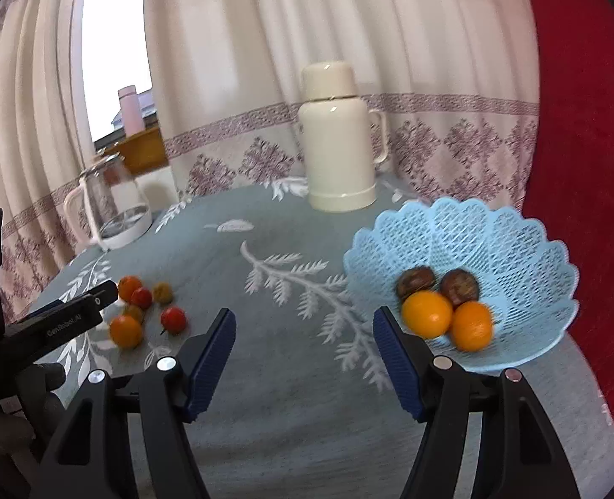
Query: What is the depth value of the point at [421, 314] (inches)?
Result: The depth is 7.1 in.
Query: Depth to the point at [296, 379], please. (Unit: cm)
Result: About 18.3 cm from the camera.
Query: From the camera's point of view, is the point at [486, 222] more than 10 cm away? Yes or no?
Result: yes
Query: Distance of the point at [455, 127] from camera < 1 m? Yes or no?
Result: yes
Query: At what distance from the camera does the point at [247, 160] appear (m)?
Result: 0.626 m from the camera.
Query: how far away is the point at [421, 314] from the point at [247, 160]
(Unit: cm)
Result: Estimated: 57.6 cm.
